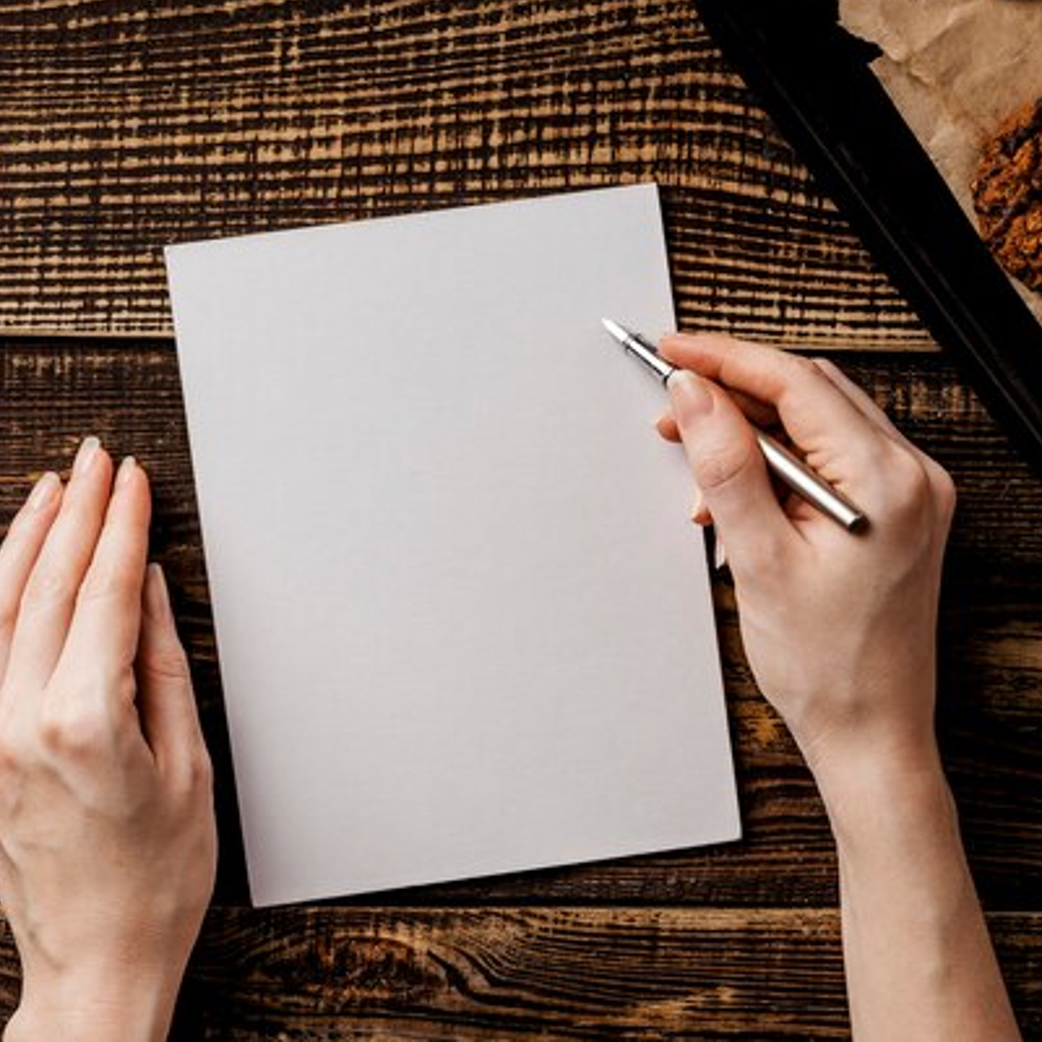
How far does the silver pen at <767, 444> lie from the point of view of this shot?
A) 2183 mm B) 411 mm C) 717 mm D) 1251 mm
C)
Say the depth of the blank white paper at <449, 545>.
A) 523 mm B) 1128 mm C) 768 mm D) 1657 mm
C)
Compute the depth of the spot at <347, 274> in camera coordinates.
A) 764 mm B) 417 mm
A)
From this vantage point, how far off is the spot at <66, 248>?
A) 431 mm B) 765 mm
B)
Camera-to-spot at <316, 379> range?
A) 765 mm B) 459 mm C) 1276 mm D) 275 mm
A)
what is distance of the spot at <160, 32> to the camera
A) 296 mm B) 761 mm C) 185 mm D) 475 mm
B)
